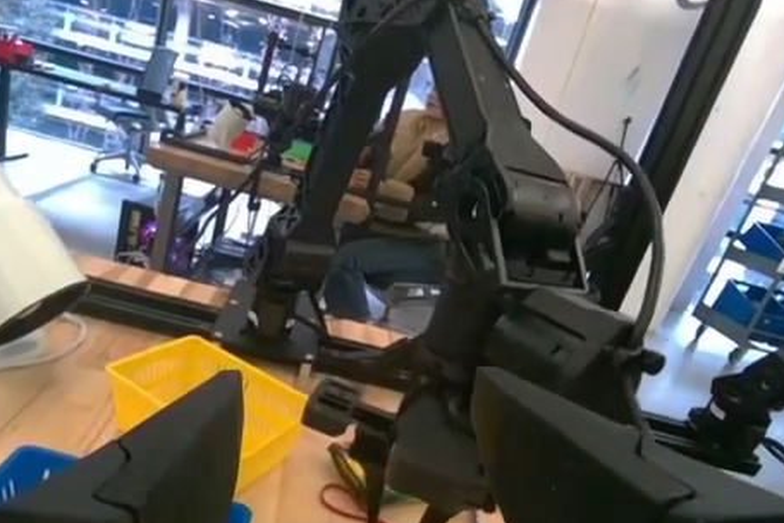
**Estimate the straight-line distance from the gripper tips to the blue bin @ (33, 461). A rough figure will do.**
12 inches

**Measured only along the gripper's pointing direction, how far away from the fingertips is the yellow bin @ (157, 375)? A rough figure will do.**
14 inches

**How far across, left or right, is the yellow bin @ (157, 375) from the jaws? A rough figure will do.**
left by 6 inches

